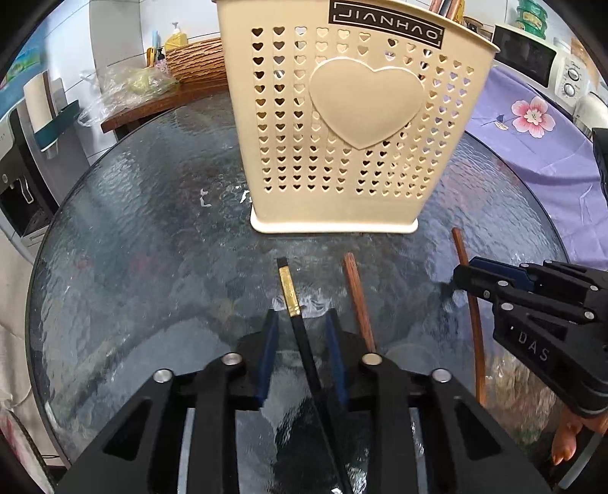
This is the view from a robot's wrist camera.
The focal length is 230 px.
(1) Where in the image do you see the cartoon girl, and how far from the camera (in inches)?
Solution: not visible
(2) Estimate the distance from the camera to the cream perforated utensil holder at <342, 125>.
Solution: 4.0 inches
